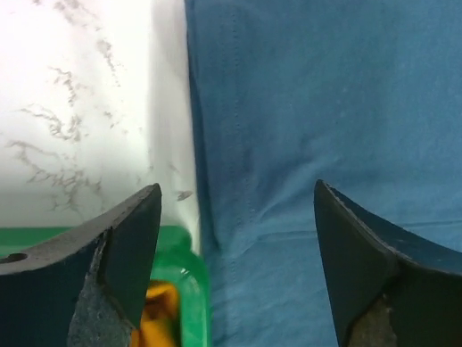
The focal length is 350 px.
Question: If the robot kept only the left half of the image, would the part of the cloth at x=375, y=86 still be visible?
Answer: no

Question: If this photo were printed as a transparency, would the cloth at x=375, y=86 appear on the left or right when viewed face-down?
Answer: left

